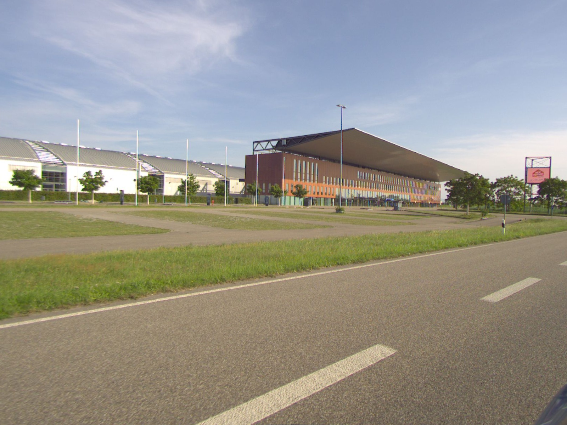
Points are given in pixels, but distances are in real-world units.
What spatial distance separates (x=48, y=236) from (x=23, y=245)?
9.68 ft

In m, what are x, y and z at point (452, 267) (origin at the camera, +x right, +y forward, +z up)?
(4.32, 8.88, -1.36)

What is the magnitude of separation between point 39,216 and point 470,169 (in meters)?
74.2

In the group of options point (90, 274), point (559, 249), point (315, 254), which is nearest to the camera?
point (90, 274)

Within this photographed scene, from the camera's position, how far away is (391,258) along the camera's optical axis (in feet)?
34.4

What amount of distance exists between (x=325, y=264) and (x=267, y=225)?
879 inches

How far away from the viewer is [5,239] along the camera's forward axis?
17649 mm

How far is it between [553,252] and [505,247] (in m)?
1.75

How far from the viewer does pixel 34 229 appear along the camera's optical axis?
21.8m

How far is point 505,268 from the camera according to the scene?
28.8 feet

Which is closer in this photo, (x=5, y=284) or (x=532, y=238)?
(x=5, y=284)

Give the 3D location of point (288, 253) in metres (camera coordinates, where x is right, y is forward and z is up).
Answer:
(0.15, 10.01, -1.11)

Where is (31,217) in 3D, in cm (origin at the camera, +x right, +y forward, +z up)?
(-2041, 2913, -43)

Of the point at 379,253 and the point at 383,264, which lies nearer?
the point at 383,264

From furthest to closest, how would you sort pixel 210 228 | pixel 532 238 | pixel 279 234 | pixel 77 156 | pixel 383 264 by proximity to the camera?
1. pixel 77 156
2. pixel 210 228
3. pixel 279 234
4. pixel 532 238
5. pixel 383 264

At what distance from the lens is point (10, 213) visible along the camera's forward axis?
109 feet

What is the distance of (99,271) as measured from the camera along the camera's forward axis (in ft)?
25.6

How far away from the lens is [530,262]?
9.75 meters

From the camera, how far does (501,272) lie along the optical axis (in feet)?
26.9

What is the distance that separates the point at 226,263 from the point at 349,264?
3235mm

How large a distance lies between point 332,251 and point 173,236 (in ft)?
44.1

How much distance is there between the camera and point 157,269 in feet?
27.4

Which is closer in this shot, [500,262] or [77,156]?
[500,262]
